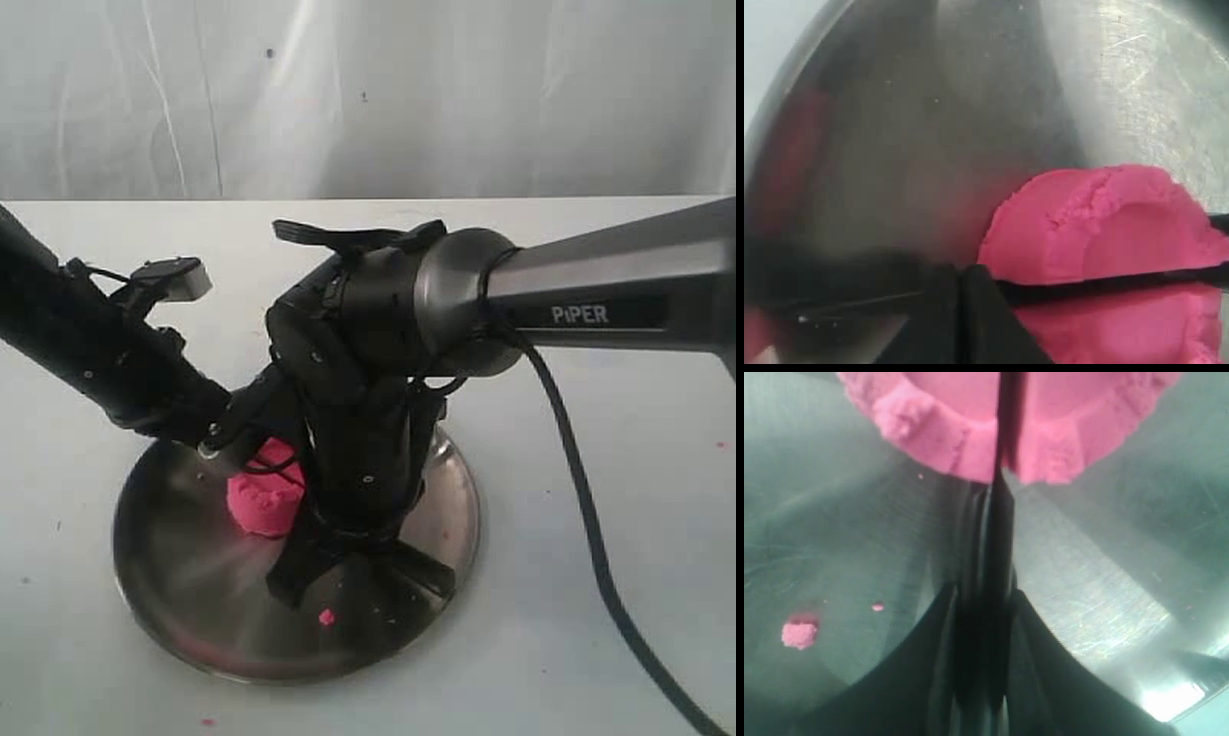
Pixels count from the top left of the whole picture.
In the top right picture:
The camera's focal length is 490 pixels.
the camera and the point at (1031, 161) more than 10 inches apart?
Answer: no
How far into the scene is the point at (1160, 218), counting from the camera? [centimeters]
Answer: ~14.0 centimeters
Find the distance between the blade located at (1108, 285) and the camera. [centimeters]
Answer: ~13.8 centimeters
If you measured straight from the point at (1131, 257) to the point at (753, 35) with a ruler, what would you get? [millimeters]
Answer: ~113 millimeters
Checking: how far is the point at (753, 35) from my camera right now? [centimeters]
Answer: ~11.9 centimeters
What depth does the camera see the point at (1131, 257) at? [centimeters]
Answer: ~13.6 centimeters
